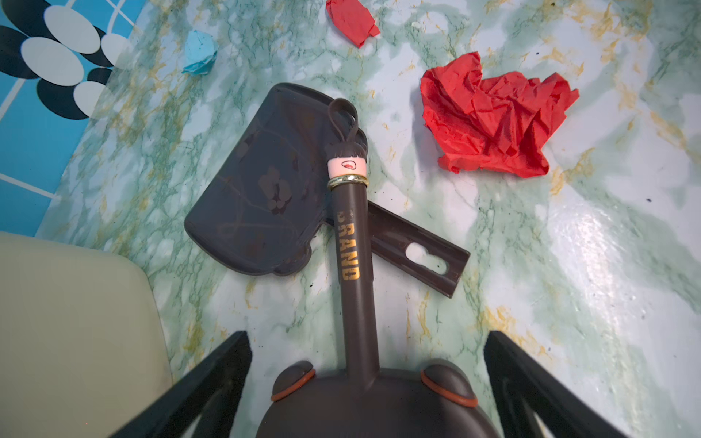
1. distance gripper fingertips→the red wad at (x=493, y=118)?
approx 0.156m
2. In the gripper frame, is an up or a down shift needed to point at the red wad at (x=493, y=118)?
up
